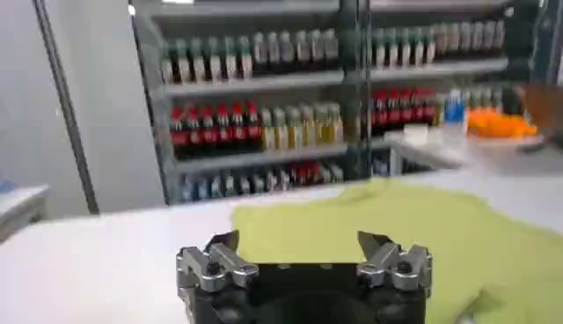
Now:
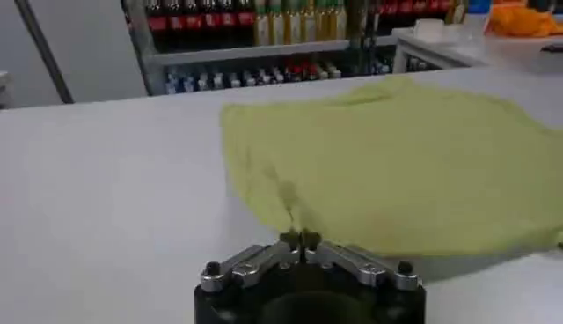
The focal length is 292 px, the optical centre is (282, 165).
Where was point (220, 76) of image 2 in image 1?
[232, 179]
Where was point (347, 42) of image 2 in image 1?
[345, 146]
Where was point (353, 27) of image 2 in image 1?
[349, 134]
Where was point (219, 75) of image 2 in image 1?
[231, 178]
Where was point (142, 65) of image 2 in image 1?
[163, 174]
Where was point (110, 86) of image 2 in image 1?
[132, 190]
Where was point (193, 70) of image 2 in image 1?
[208, 174]
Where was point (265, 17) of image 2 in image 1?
[271, 129]
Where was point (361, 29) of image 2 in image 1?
[356, 135]
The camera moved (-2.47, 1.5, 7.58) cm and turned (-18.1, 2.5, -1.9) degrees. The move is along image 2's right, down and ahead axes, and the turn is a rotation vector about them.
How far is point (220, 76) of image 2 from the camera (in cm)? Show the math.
Match in image 1: (232, 179)
Lens distortion: small
Corrected for the turn = (232, 179) rotated by (18.1, -2.5, 1.9) degrees = (218, 83)
Shift in y = 83 - 76 = 7 px, too small to triangulate
Depth ≈ 139.5 cm
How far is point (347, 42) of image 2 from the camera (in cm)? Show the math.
Match in image 1: (345, 146)
Lens distortion: small
Corrected for the turn = (345, 146) rotated by (18.1, -2.5, 1.9) degrees = (338, 51)
Shift in x = 338 - 347 = -9 px, too small to triangulate
Depth ≈ 135.9 cm
